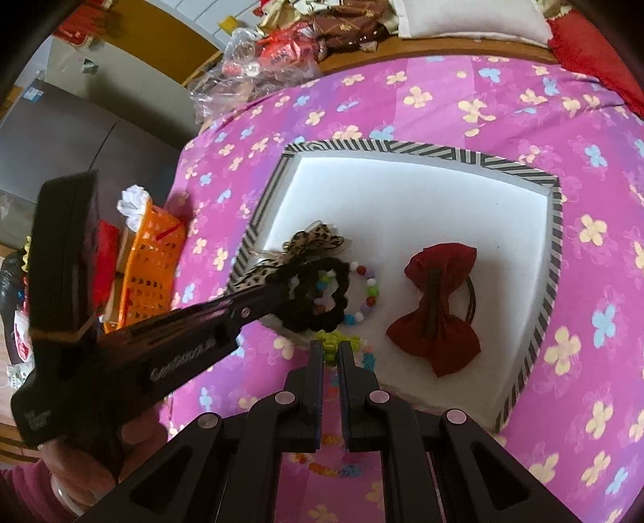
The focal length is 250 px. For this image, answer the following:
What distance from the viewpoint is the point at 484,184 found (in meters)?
0.196

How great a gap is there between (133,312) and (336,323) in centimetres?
39.9

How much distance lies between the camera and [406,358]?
20.9 cm

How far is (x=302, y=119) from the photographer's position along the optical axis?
36.6 cm

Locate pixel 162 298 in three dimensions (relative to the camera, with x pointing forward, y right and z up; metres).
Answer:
(0.441, -0.338, -0.028)

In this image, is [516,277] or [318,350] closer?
[318,350]

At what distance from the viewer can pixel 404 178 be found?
9.53 inches

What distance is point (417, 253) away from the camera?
8.10 inches

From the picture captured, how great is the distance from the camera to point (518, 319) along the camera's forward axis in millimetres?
164

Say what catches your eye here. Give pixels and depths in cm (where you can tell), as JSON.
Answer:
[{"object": "orange basket", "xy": [153, 265], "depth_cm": 41.6}, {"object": "orange bead bracelet", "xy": [317, 468]}, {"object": "striped box", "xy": [402, 148], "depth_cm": 22.2}, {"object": "leopard-print bow", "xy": [317, 237], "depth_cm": 22.7}, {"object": "red bow hair tie", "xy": [436, 305]}, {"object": "pom-pom bead bracelet", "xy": [370, 290]}]

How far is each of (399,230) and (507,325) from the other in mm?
139

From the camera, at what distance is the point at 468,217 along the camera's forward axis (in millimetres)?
202

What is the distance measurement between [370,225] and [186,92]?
59.21 inches

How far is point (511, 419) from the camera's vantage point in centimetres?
14.7

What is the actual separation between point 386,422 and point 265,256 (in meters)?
0.265

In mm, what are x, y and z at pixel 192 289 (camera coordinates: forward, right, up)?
(413, -244, -7)

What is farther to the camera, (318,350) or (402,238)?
(402,238)

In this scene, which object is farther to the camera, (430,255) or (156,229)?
(156,229)
